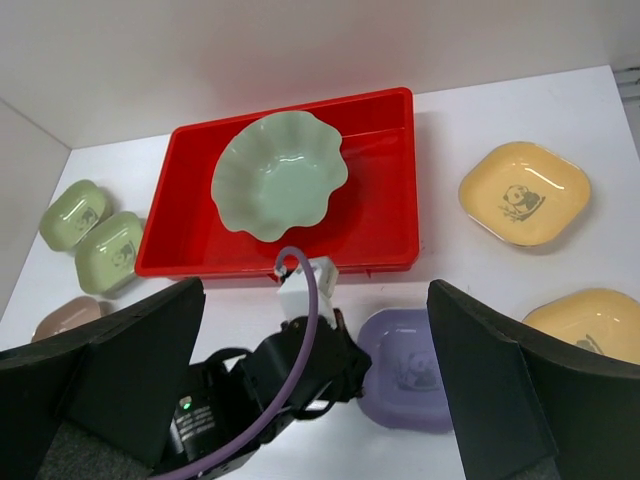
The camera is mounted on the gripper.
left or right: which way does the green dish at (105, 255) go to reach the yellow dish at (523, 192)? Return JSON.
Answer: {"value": "right"}
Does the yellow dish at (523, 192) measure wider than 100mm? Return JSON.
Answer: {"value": true}
